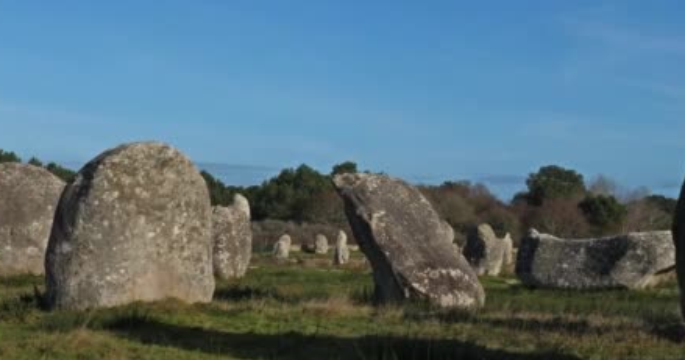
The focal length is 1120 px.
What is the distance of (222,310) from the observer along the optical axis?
15.4 m

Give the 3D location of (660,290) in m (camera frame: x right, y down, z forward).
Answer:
(6.51, 2.27, 22.80)

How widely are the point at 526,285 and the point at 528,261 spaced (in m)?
0.56

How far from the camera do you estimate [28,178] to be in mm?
26431

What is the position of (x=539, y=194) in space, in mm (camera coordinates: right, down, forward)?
(13757, 983, 78185)

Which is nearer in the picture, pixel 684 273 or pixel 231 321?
pixel 684 273

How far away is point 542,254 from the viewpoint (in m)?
23.6

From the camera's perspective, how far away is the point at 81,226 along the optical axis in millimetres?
15869

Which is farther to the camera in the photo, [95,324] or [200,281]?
[200,281]

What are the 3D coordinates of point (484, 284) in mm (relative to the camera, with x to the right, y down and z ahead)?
(3203, 2359, 25187)

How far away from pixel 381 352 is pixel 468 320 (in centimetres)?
422

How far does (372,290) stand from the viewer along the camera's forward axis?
20.0m

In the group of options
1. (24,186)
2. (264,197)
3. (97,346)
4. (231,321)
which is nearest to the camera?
(97,346)

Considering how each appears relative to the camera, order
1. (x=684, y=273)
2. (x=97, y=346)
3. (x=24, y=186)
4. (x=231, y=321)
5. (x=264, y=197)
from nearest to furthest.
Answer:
(x=684, y=273) → (x=97, y=346) → (x=231, y=321) → (x=24, y=186) → (x=264, y=197)

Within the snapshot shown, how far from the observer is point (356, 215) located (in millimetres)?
18554

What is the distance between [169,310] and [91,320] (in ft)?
4.37

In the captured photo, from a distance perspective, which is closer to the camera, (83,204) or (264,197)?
(83,204)

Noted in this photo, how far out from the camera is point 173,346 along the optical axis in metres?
12.3

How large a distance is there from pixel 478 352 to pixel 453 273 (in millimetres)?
6900

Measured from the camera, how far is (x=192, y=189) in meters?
17.1

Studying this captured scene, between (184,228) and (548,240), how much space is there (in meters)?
9.97

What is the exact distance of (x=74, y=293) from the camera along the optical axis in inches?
623

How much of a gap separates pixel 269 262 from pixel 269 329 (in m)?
21.3
